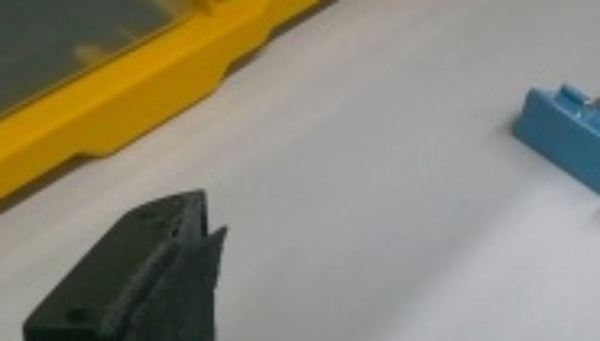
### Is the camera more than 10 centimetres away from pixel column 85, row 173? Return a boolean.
True

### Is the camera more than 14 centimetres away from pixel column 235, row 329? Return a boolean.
True

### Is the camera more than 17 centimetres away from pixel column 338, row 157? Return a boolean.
True

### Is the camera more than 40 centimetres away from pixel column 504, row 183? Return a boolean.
False

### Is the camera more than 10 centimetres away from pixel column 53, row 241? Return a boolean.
True

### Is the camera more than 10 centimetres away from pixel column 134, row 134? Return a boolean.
True

